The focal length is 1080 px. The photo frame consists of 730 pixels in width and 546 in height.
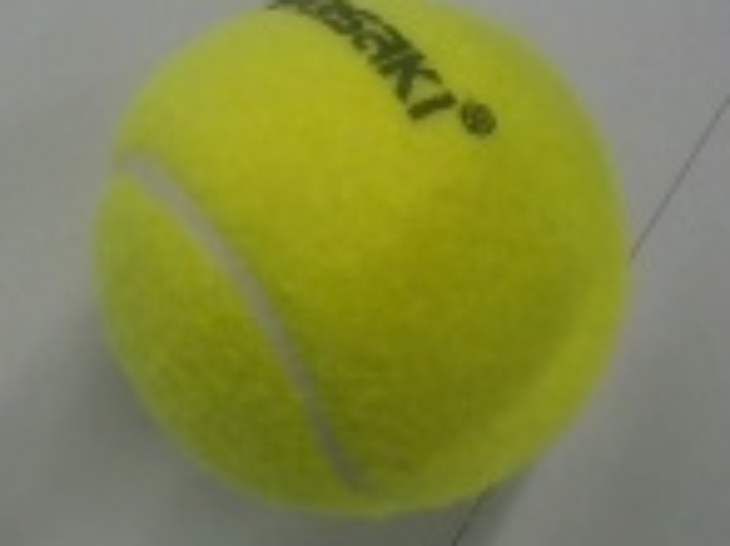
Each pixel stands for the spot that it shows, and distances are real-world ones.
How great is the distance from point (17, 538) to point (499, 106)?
0.09m

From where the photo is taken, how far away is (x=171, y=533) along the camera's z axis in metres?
0.16

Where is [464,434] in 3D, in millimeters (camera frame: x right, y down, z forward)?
(10, 17, 117)

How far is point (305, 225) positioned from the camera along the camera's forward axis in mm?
108

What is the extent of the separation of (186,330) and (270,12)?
0.123 feet

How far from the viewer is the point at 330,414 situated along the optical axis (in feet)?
0.37

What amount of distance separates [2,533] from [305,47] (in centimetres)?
8.4

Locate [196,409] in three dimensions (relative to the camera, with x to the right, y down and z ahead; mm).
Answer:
(-19, 15, 121)

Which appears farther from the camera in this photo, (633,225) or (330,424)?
(633,225)

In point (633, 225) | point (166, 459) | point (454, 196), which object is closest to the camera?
point (454, 196)

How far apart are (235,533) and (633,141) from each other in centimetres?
9.4

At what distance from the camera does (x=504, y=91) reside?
116 mm

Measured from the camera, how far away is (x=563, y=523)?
0.17 m

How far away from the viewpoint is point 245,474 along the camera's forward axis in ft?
0.42

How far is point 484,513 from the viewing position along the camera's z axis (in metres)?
0.17

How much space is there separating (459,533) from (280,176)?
0.08 meters

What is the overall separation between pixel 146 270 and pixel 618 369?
3.56 inches

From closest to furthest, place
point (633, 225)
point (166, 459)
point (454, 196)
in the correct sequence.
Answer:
point (454, 196), point (166, 459), point (633, 225)

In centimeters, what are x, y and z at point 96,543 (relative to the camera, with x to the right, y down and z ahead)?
(-3.8, 3.8, 15.4)

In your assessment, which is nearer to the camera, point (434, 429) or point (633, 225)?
point (434, 429)

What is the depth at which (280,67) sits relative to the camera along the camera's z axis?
0.373ft

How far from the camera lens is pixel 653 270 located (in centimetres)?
18.5

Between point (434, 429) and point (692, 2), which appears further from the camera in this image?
point (692, 2)
